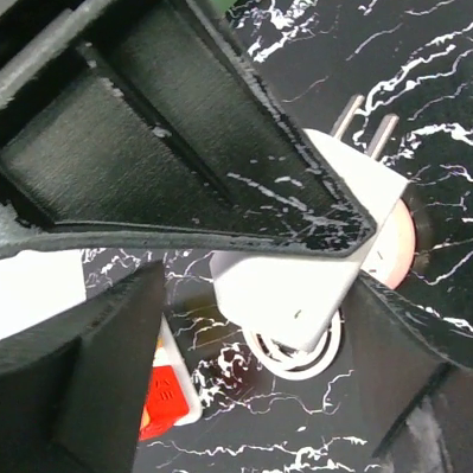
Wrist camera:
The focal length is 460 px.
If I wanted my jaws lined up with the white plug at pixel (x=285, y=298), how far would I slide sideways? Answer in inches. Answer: Right by 0.4 in.
